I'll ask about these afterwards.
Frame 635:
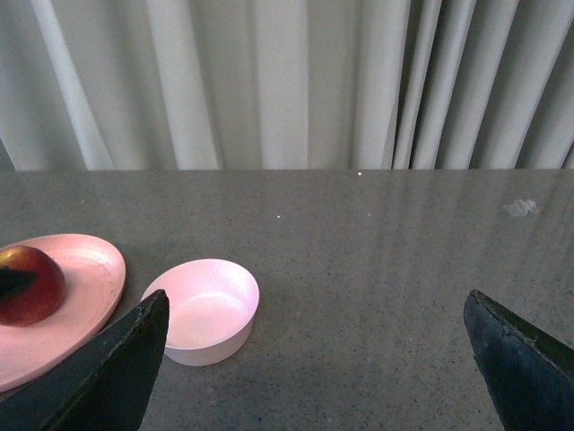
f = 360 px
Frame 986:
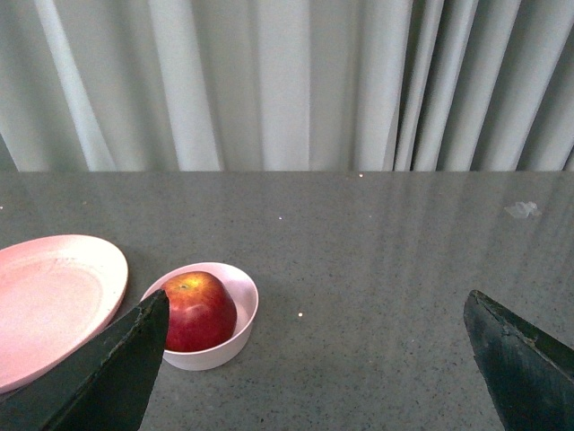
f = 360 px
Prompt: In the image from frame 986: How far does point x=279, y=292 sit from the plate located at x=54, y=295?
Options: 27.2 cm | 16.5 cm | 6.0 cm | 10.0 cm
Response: 27.2 cm

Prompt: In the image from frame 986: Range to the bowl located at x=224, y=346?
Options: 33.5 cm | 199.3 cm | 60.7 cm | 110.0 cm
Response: 33.5 cm

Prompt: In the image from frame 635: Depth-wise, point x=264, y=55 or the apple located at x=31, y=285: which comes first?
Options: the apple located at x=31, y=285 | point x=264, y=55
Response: the apple located at x=31, y=285

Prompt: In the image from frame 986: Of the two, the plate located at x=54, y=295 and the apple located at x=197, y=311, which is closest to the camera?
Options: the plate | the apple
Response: the apple

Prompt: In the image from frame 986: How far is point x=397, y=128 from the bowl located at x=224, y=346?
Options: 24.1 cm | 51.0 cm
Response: 51.0 cm

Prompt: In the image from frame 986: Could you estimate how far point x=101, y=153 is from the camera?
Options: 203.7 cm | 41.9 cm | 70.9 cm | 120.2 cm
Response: 70.9 cm

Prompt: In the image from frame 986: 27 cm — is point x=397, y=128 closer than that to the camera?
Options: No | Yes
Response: No

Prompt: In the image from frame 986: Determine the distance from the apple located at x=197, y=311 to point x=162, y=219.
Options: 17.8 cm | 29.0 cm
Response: 29.0 cm

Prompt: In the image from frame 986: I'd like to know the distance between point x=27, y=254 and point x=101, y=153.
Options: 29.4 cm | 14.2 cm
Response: 29.4 cm

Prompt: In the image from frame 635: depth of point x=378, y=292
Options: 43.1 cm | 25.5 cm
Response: 43.1 cm

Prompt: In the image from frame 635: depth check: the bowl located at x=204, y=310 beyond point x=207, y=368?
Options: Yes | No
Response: Yes

